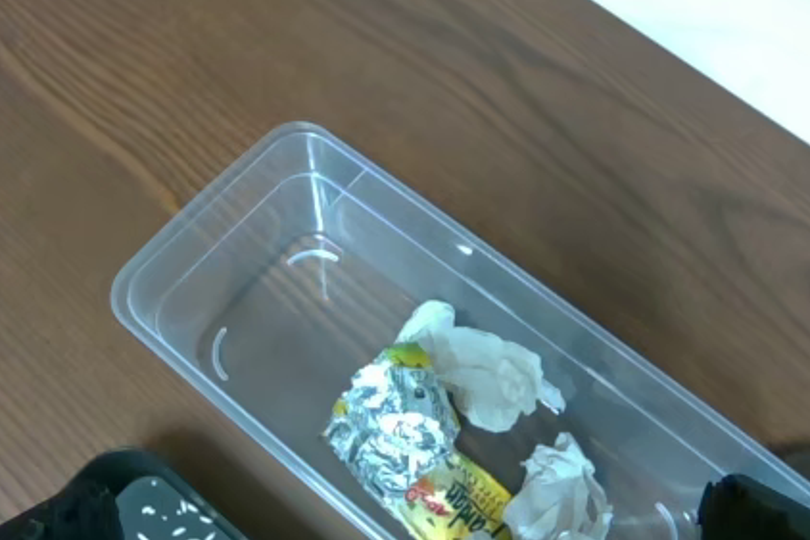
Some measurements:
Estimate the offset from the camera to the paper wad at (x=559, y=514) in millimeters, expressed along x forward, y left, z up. (317, -77, -113)
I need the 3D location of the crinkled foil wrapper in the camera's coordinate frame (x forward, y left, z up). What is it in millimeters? (315, 8, -70)
